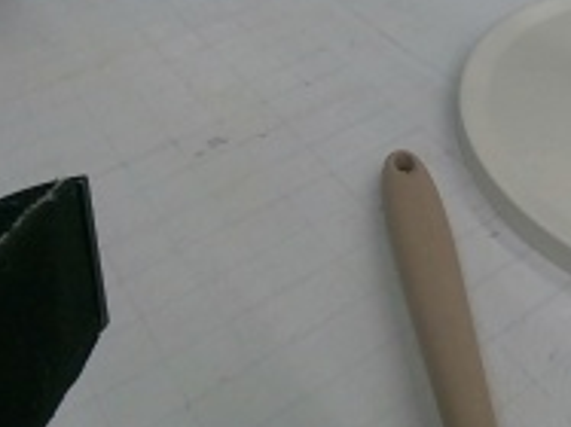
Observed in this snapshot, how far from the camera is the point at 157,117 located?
31.3 centimetres

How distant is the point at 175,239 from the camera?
262mm

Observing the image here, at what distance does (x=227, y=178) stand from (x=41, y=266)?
0.20 meters

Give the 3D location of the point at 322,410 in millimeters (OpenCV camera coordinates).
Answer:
(12, 60, 208)

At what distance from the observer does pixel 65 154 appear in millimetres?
303

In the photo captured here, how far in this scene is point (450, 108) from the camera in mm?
298

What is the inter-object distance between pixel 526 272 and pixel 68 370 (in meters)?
0.19

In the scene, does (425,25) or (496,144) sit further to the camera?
(425,25)

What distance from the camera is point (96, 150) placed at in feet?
0.99

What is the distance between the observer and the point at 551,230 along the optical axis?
0.763 feet

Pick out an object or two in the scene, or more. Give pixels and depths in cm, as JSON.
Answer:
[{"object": "spoon", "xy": [441, 312], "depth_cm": 21.5}]

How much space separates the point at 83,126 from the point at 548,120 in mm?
208

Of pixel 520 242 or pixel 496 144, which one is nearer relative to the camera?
pixel 520 242

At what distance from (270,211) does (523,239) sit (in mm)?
98

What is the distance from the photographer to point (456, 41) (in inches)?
13.08

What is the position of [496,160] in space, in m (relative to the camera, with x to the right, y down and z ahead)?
(0.085, -0.021, 0.259)

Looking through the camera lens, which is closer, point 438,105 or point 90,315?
point 90,315

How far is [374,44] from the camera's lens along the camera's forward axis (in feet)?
1.11
